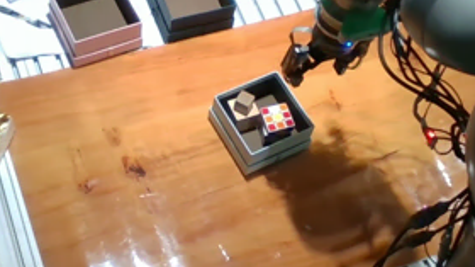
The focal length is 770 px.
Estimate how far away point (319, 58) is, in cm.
125.3
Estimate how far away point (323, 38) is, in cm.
120.2
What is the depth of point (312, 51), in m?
1.24
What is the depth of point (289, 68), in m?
1.26
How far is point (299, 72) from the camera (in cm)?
127.8
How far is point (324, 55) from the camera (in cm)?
124.7
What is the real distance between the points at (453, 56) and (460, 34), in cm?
3.0
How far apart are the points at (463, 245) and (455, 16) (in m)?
0.27
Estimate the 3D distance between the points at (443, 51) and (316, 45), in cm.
38.7
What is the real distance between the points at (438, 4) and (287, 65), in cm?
44.6
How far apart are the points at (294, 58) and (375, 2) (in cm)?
18.8
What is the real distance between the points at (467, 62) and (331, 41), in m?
0.37
